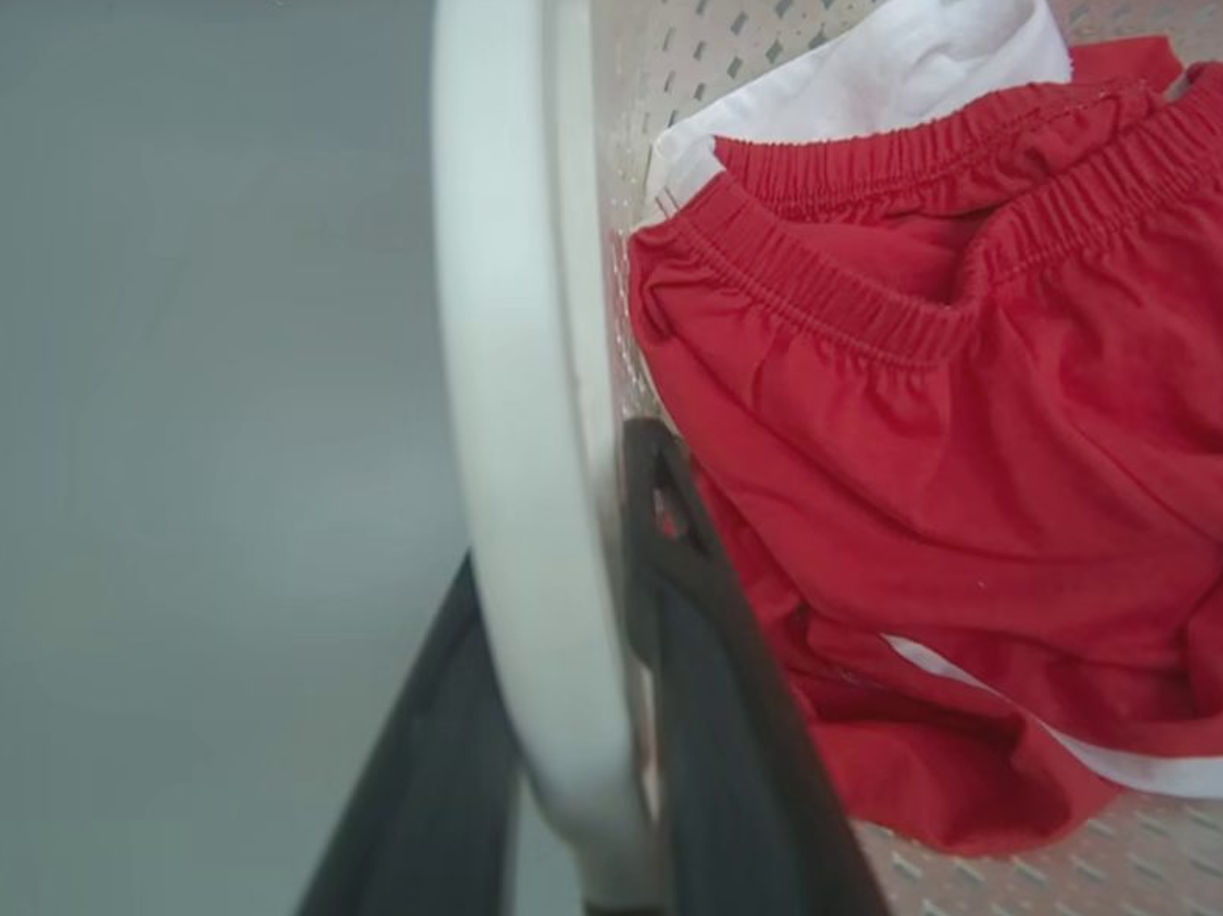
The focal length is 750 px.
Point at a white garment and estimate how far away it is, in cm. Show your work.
Position in the image: (932, 52)
Edges: (654, 148), (1051, 14)
Size in pixels = √((1051 − 654)² + (148 − 14)²) = 419 px
Real size ≈ 10.3 cm
Distance = focal length × real size / size in pixels = 750 × 10.3 / 419 = 18.4 cm
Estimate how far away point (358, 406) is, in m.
0.233
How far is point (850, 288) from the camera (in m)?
0.156
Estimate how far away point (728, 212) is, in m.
0.165
